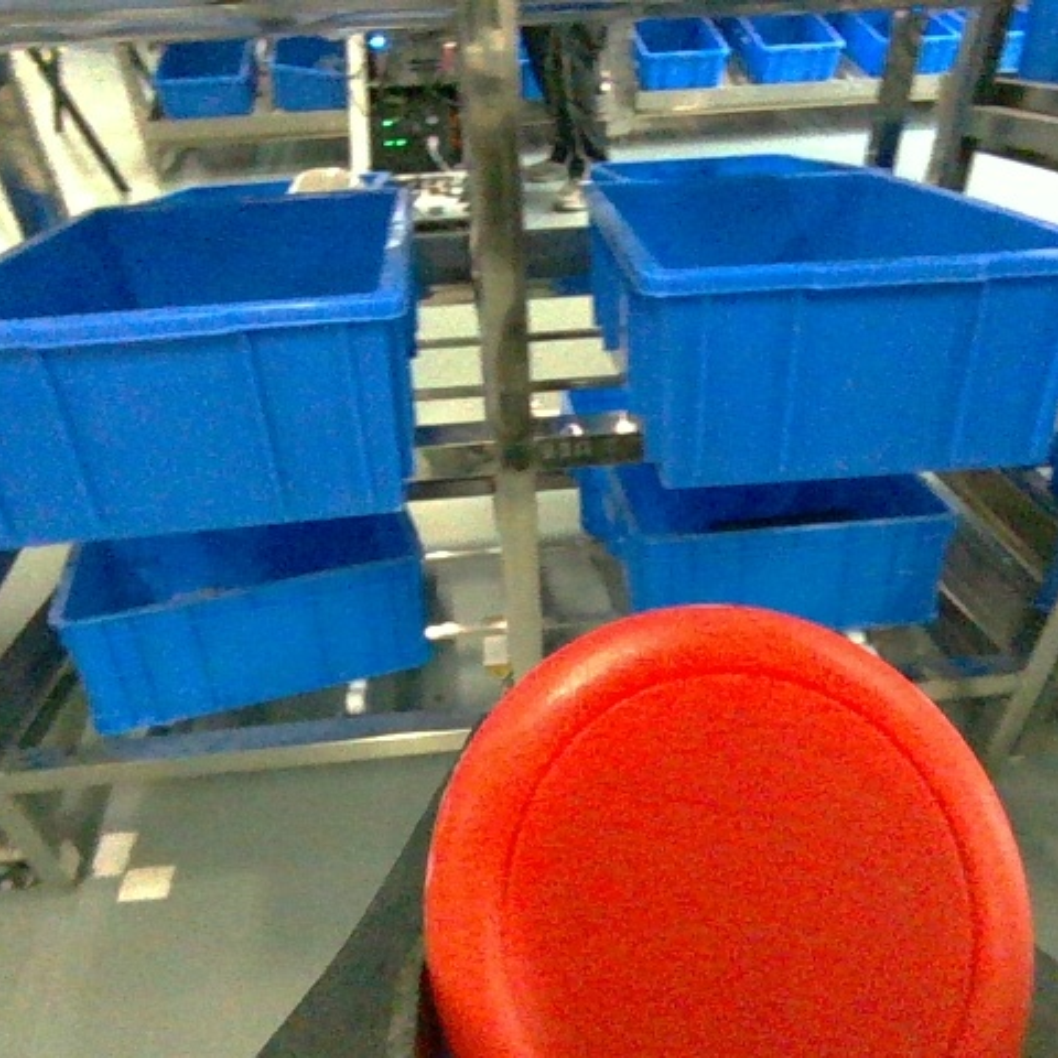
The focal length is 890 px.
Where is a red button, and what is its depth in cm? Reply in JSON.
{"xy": [730, 847], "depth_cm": 6.4}
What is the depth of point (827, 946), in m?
0.06
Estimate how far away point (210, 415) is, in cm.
62.2
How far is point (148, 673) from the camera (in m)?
1.04
